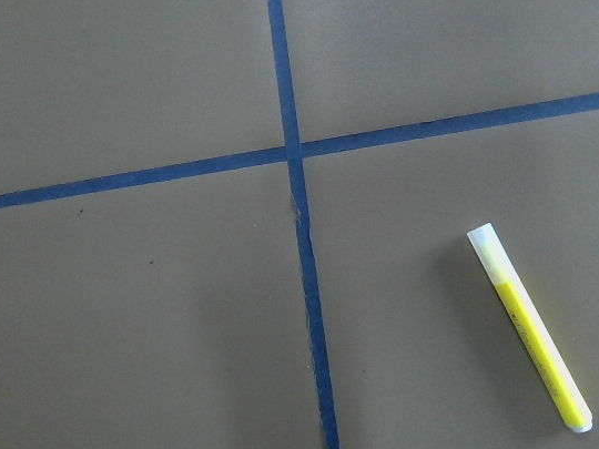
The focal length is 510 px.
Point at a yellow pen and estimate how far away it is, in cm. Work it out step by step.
Location: (575, 412)
Edge pixels: (477, 228), (585, 431)
Apparent span = sqrt((585 - 477)**2 + (431 - 228)**2) = 230 px
Actual span ~ 13.3 cm
Depth = focal length * actual span / apparent span = 510 * 13.3 / 230 = 29.5 cm
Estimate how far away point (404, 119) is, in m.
0.332
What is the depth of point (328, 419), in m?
0.332
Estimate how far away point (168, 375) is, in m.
0.351
